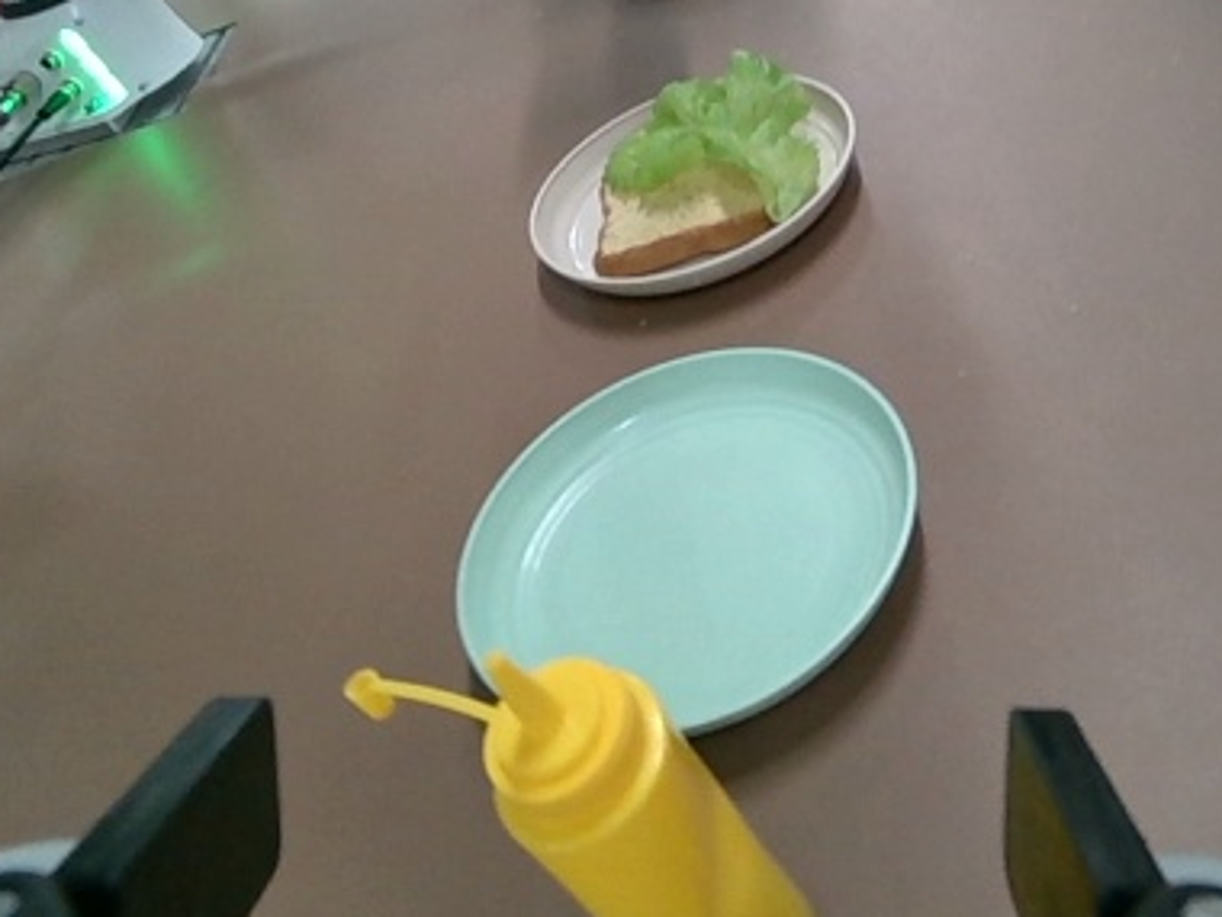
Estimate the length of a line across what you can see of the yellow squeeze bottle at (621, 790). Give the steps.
True span ≈ 4.8 cm
Endpoints: (547, 869), (677, 731)
Apparent span = √((677 - 547)² + (869 - 731)²) = 190 px
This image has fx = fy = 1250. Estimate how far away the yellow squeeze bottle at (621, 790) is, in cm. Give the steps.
Distance from the camera = focal length · true span / apparent span = 1250 · 4.8 / 190 = 31.6 cm
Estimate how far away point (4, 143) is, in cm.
114.5
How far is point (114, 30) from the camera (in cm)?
115.4
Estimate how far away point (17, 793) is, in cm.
54.5
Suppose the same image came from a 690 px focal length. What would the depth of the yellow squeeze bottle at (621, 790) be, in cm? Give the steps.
Distance from the camera = focal length · true span / apparent span = 690 · 4.8 / 190 = 17.4 cm
